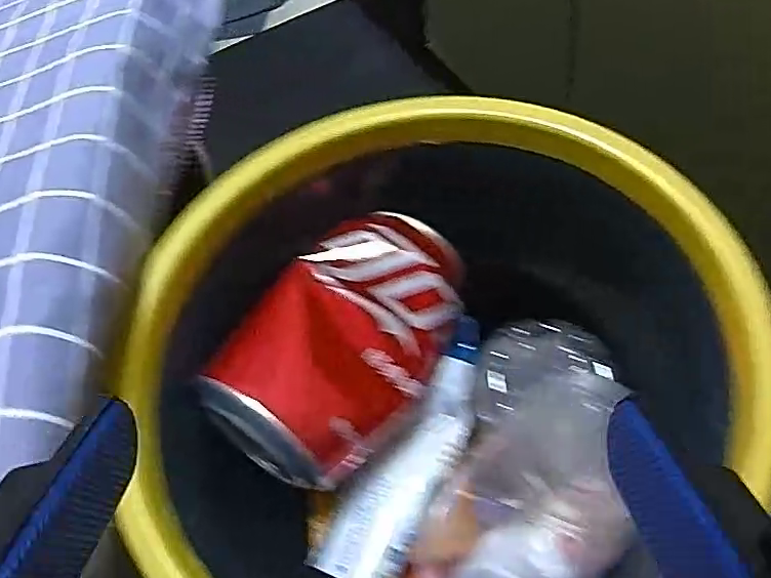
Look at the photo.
> What is the length of the red can at 337,343 at its widest or tallest, whichever is longer? In inches, please.
Measured along its longest side, the red can at 337,343 is about 4.9 inches.
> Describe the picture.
A gripper is held over a dark bin with a yellow rim, which holds a dented red can, a white tube-like item with a blue end and some clear plastic, beside a checked cloth.
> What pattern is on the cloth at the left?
It has a grid of white lines on a pale bluish-purple background.
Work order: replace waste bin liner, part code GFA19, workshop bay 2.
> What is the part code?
GFA19
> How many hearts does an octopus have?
Three hearts.
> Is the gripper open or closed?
It's open.
